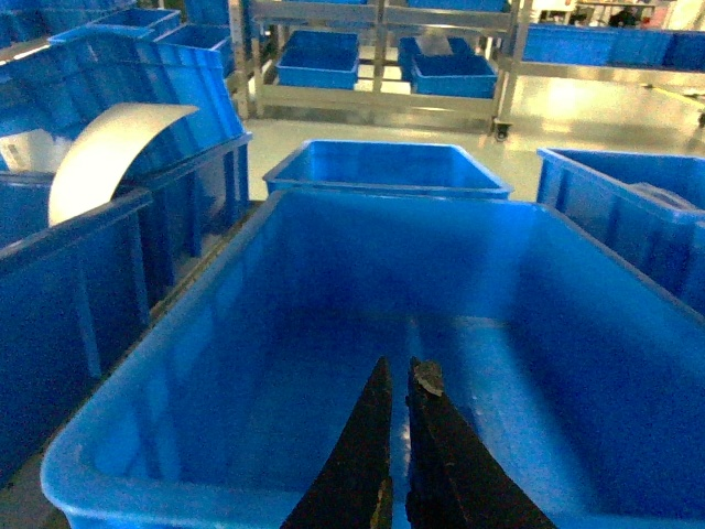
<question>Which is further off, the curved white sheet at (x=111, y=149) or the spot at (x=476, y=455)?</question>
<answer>The curved white sheet at (x=111, y=149) lies farther out.</answer>
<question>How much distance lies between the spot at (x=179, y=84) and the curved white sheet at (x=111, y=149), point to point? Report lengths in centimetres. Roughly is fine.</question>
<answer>25 centimetres or so.</answer>
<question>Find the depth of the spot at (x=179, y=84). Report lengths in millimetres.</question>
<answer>The spot at (x=179, y=84) sits about 654 millimetres away.</answer>
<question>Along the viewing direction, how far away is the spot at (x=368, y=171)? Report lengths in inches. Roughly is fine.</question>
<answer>It's 37 inches away.</answer>
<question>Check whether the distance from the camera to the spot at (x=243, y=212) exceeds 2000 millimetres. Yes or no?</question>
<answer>no</answer>
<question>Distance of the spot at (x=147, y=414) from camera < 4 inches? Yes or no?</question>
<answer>no</answer>
